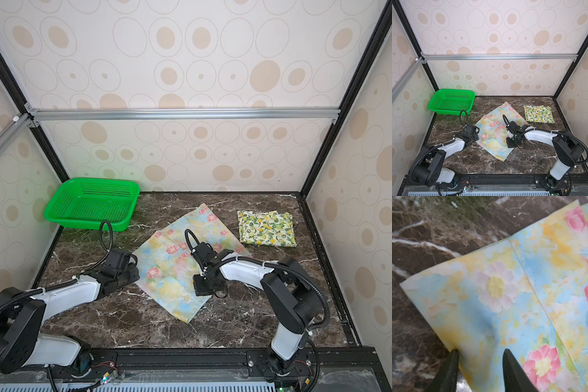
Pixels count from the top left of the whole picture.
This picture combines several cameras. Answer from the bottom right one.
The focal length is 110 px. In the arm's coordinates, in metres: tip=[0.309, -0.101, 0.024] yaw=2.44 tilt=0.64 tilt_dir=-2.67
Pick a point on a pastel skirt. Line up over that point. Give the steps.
Pastel skirt: at (520, 301)
Spot straight below the gripper: (475, 351)
Offset right in the picture ≈ 0.050 m
Offset up in the picture ≈ 0.046 m
Picture right, in the arm's axes = (cos(yaw), sin(yaw)) = (cos(2.44), sin(2.44)) = (-0.764, 0.645)
Picture up, in the arm's axes = (-sin(yaw), cos(yaw)) = (-0.645, -0.764)
Move = offset right · picture right + offset up · picture up = 0.050 · (-0.764, 0.645) + 0.046 · (-0.645, -0.764) = (-0.068, -0.003) m
Goal = tip + move = (0.309, -0.101) + (-0.068, -0.003) = (0.241, -0.104) m
Length of the move = √((-0.068)² + (-0.003)²) = 0.068 m
Lined up before moving (within 0.02 m)? 0.068 ≥ 0.02, so no
